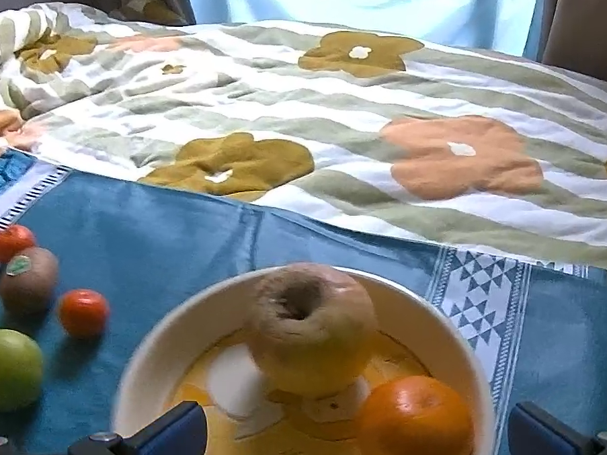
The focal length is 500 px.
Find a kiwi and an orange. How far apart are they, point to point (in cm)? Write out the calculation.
Kiwi: at (28, 279), depth ~ 31.6 cm
Orange: at (418, 431), depth ~ 22.9 cm
Offset in the image plane ~ 28.1 cm
Depth offset = 31.6 - 22.9 = 8.7 cm
Distance = sqrt(offset in the image plane**2 + depth offset**2) = sqrt(28.1**2 + 8.7**2) = 29.4 cm
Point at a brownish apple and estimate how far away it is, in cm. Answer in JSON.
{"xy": [310, 323], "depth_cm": 25.2}
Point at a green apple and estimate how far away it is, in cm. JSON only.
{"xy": [8, 368], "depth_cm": 25.4}
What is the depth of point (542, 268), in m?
0.364
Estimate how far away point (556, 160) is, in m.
0.831
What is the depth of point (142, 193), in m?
0.440
